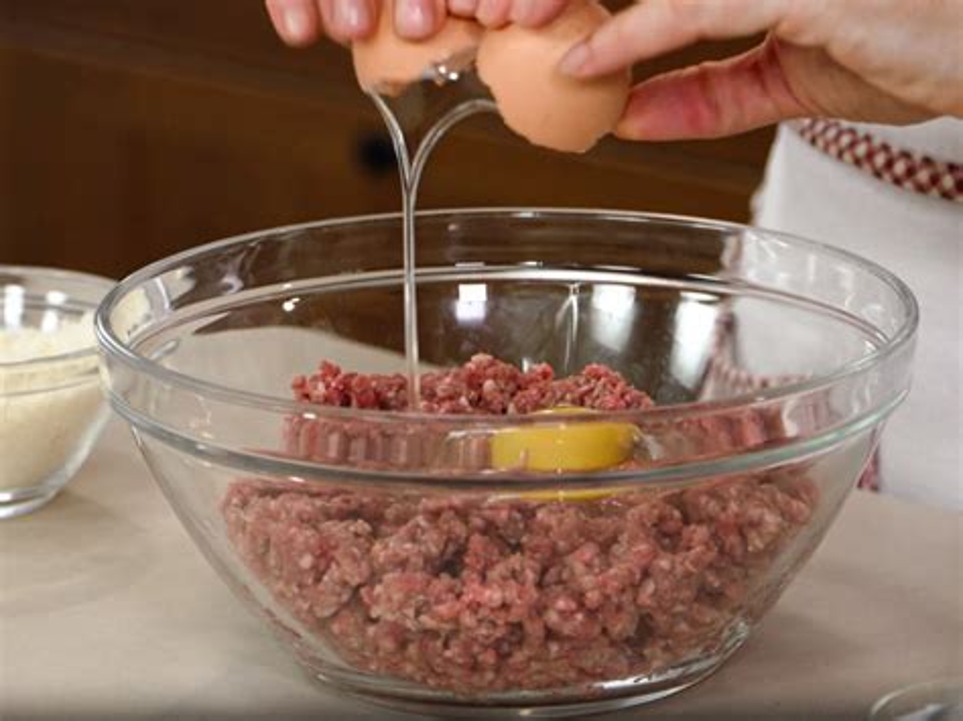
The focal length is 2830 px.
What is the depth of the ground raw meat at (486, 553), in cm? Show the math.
Edge pixels: (224, 512), (812, 512)
Physical size ≈ 15.9 cm
Apparent size = 812 − 224 = 588 px
Depth = focal length × physical size / apparent size = 2830 × 15.9 / 588 = 76.5 cm
